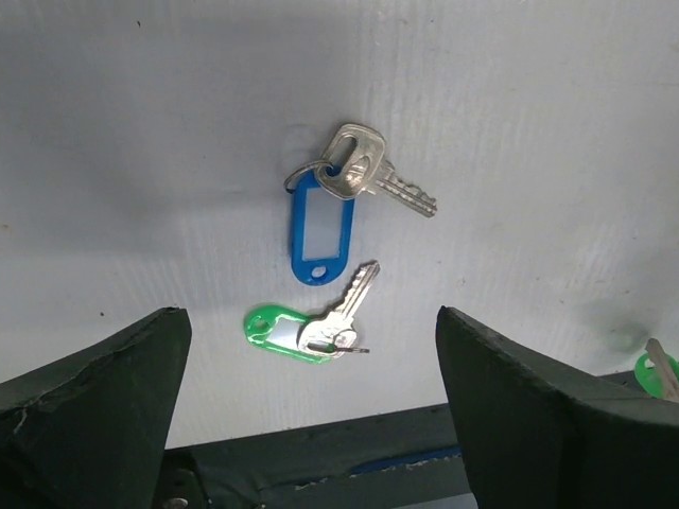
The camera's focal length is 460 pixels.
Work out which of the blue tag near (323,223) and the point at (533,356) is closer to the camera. The point at (533,356) is in front.
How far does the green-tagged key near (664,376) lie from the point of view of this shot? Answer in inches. About 9.7 inches from the camera.
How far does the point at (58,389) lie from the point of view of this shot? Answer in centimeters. Roughly 7.7 centimeters from the viewpoint.
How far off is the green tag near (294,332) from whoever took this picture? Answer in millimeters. Approximately 203 millimeters.
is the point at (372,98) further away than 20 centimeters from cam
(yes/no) no
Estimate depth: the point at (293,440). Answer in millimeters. About 258 millimeters.
